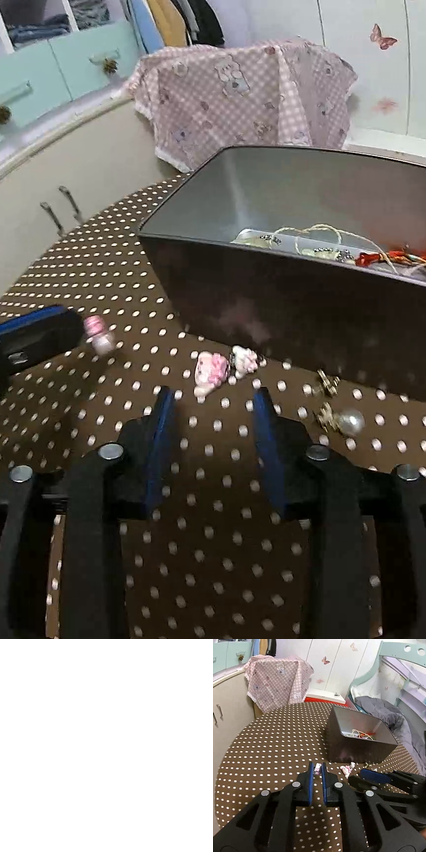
- Camera-to-surface at (367,663) range? Roughly is fine. Answer in a sentence.
- The range from the camera to the surface at (367,663) is 1.06 m.
- What distance is the surface at (311,673) from the camera at? Roughly is fine. Answer in a sentence.
- Measured from the camera, the surface at (311,673) is 1.10 m away.
- Now determine: the pink checked cloth at (277,680) or the small pink-and-white charm at (317,768), which is farther from the camera? Answer in a sentence.
- Between the small pink-and-white charm at (317,768) and the pink checked cloth at (277,680), the one that lies farther from the camera is the pink checked cloth.
- How far away from the viewer does the grey metal box at (359,743) sit? Roughly is fine. Answer in a sentence.
- From where the picture was taken, the grey metal box at (359,743) is about 0.15 m away.
- Quick one: the grey quilt at (398,724) or the surface at (337,674), which is farther out from the camera? Answer in a sentence.
- As for the surface at (337,674) and the grey quilt at (398,724), the farther away is the surface at (337,674).
- What's the z-distance of the surface at (328,819) from the camera? Roughly is fine. Answer in a sentence.
- The picture puts the surface at (328,819) at a depth of 0.12 m.
- Determine the distance from the small pink-and-white charm at (317,768) to the surface at (392,784). Roughly is fine. Answer in a sentence.
- The distance from the small pink-and-white charm at (317,768) to the surface at (392,784) is 0.12 m.
